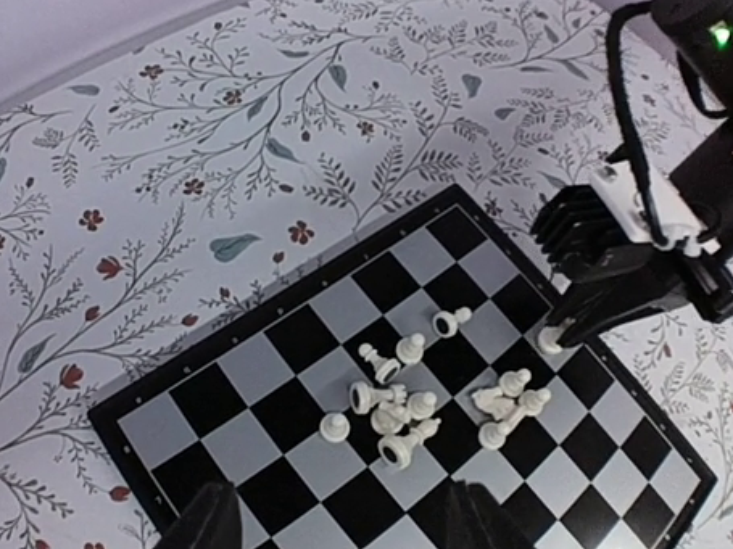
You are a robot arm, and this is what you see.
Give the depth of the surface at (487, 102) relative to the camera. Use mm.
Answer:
~450 millimeters.
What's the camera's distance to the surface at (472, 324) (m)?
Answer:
~0.330 meters.
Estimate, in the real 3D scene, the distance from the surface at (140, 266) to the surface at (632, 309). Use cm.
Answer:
~28.6 centimeters.
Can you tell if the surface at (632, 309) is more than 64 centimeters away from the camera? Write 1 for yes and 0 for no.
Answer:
0
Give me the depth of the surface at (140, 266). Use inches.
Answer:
~12.8 inches.
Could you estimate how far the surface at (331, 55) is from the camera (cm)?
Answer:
~44.3 centimeters.
